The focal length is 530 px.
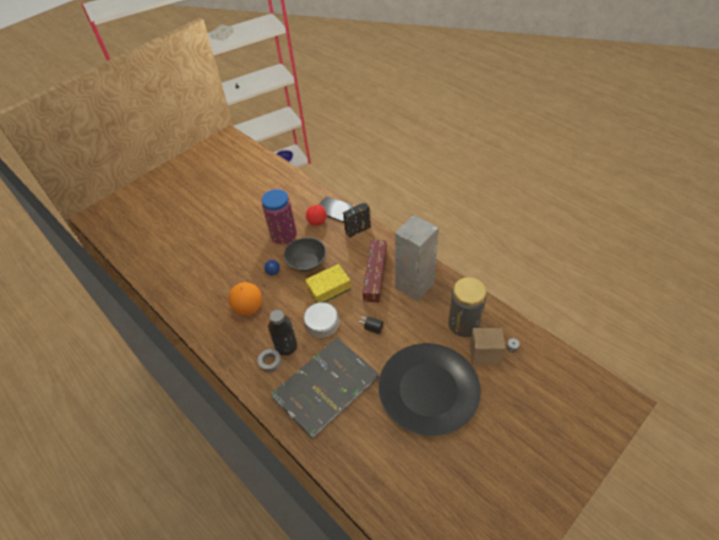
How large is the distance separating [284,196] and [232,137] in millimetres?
544

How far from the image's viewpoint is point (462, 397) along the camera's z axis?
1150mm

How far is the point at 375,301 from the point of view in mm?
1328

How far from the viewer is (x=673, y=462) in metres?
1.838

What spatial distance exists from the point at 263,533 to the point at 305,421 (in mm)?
873

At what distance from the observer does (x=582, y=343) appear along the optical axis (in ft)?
7.054

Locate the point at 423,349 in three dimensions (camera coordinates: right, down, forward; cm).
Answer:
(14.6, 18.4, 122.4)

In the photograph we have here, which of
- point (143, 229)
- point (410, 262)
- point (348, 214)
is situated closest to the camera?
point (410, 262)

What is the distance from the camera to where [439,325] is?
1279 mm

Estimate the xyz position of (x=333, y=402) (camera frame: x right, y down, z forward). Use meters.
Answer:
(-0.056, 0.287, 1.150)

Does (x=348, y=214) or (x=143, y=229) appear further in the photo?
(x=143, y=229)

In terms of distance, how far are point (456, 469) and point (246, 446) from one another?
0.488m

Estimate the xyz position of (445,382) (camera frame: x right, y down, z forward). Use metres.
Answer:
(0.190, 0.250, 1.178)

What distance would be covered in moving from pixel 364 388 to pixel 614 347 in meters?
1.387

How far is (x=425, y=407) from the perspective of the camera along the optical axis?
1.145 meters

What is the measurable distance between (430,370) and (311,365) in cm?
27.0

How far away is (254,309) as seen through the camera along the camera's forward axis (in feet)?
4.249

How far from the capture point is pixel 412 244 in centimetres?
117.9

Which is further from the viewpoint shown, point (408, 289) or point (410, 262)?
point (408, 289)

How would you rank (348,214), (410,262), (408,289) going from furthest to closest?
(348,214) → (408,289) → (410,262)

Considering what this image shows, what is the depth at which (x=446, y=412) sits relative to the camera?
3.723ft

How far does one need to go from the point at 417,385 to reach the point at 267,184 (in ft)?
2.650

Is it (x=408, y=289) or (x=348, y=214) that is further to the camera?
(x=348, y=214)
